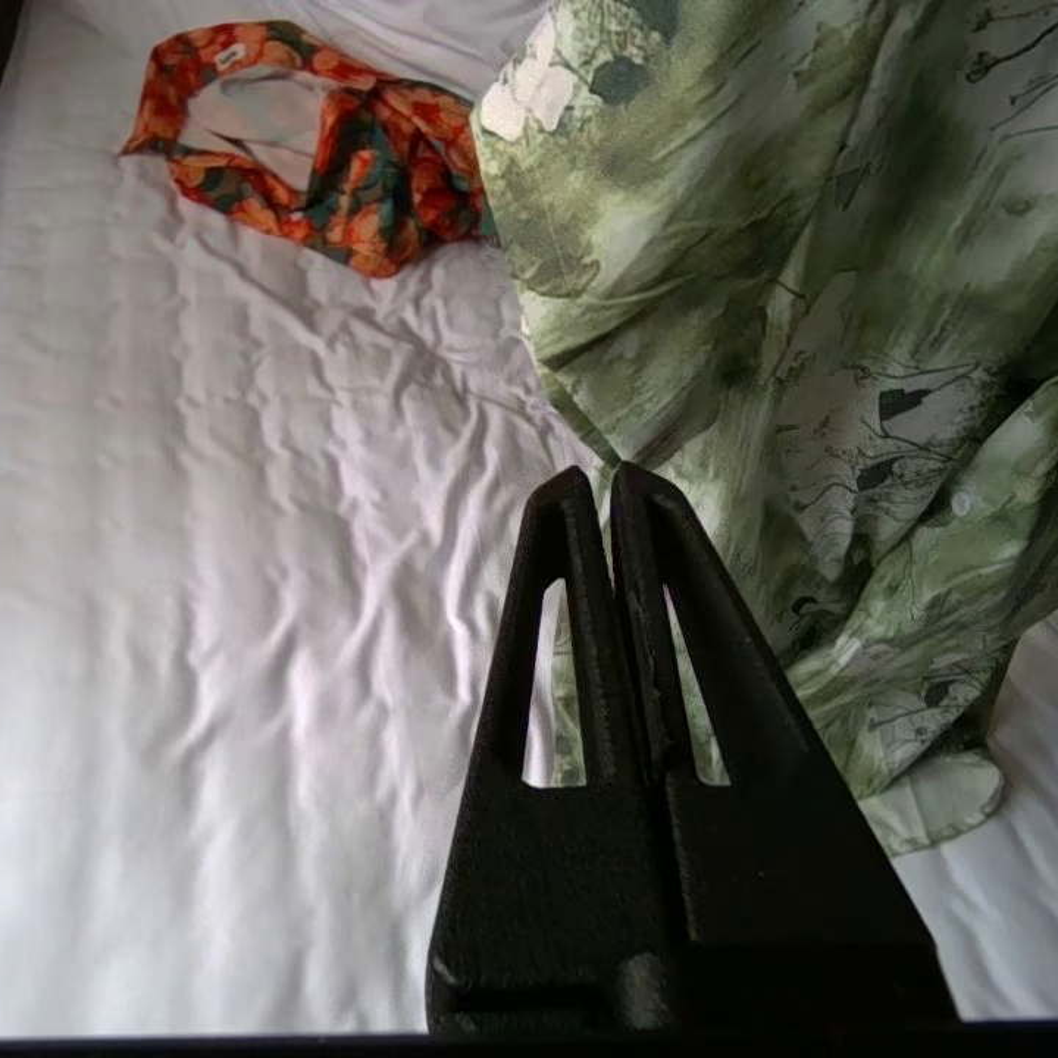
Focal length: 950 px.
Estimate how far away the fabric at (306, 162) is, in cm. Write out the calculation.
True size: about 20.4 cm
Edge pixels: (276, 234), (352, 59)
Apparent size = sqrt((352 - 276)^2 + (234 - 59)^2) = 191 px
Depth = focal length * true size / apparent size = 950 * 20.4 / 191 = 101.5 cm
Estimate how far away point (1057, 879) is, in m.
0.662
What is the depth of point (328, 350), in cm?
91.8
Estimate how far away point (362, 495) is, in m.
0.816
